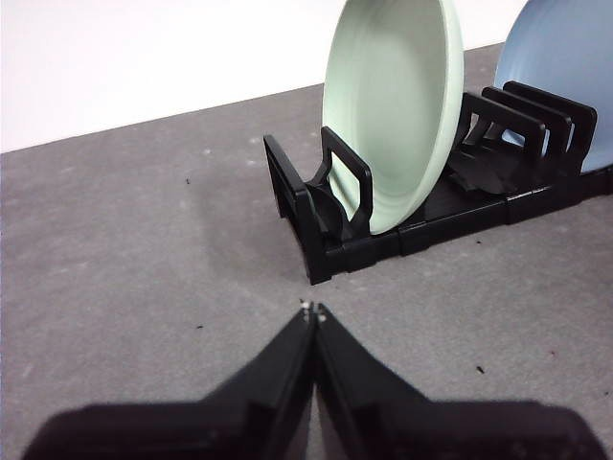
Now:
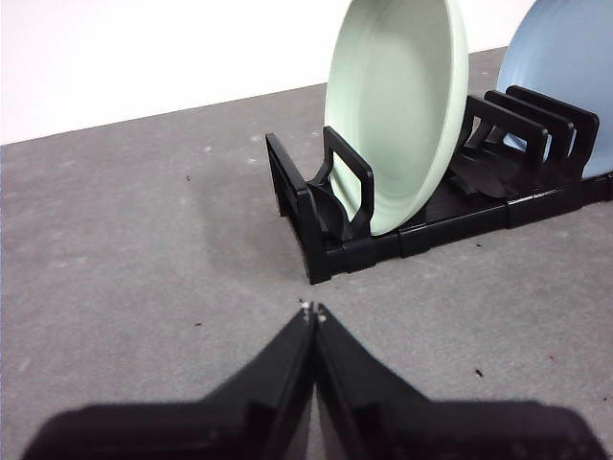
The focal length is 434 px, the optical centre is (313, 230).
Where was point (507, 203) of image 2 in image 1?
[506, 199]
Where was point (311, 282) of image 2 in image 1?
[312, 282]
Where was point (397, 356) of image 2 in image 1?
[398, 355]
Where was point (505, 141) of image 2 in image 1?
[503, 137]
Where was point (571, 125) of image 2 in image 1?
[569, 119]
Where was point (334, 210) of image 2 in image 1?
[334, 210]
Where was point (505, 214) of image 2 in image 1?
[504, 210]
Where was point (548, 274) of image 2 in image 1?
[548, 269]
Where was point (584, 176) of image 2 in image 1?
[583, 171]
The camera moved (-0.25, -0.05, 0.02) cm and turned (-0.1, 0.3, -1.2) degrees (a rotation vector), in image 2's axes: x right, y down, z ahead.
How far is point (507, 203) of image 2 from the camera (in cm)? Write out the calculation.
Same point in image 1: (506, 199)
Lens distortion: small
Corrected for the turn = (506, 199) rotated by (0.1, -0.3, 1.2) degrees = (504, 202)
Disparity in x = 504 − 507 = -3 px, too small to triangulate
Depth ≈ 34.9 cm
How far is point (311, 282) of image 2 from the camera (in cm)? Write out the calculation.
Same point in image 1: (312, 282)
Lens distortion: small
Corrected for the turn = (312, 282) rotated by (0.1, -0.3, 1.2) degrees = (309, 281)
Disparity in x = 309 − 311 = -2 px, too small to triangulate
Depth ≈ 32.5 cm
